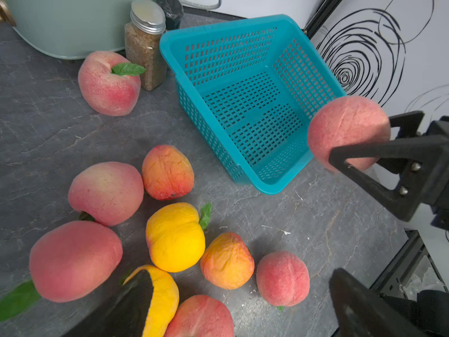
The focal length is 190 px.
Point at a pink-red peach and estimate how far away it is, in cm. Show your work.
Pixel: (74, 257)
Endpoints: (59, 226), (91, 291)
Size in the image = sqrt((91 - 59)^2 + (291 - 226)^2) = 72 px
Physical size ≈ 6.9 cm
Distance = focal length * physical size / size in the image = 190 * 6.9 / 72 = 18.2 cm
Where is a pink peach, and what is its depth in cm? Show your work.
Pixel: (110, 91)
Endpoints: (100, 112), (117, 53)
Size in the image = sqrt((117 - 100)^2 + (112 - 53)^2) = 61 px
Physical size ≈ 8.0 cm
Distance = focal length * physical size / size in the image = 190 * 8.0 / 61 = 24.9 cm
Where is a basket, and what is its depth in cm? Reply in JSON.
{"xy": [256, 81], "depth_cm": 47.1}
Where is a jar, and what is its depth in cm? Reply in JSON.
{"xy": [145, 28], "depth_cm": 24.8}
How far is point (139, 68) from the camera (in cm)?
26.8
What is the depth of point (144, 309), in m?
0.087
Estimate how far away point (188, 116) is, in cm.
35.7
